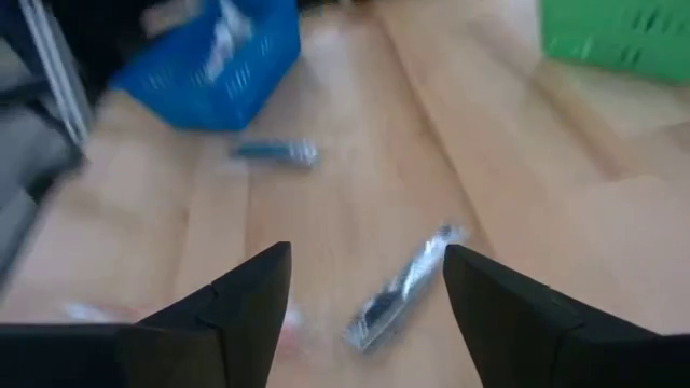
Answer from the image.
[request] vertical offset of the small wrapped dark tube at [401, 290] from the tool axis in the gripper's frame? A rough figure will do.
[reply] down by 0.05 metres
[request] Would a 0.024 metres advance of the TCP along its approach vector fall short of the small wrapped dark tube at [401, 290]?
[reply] yes
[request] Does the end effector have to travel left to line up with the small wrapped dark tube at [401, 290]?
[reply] no
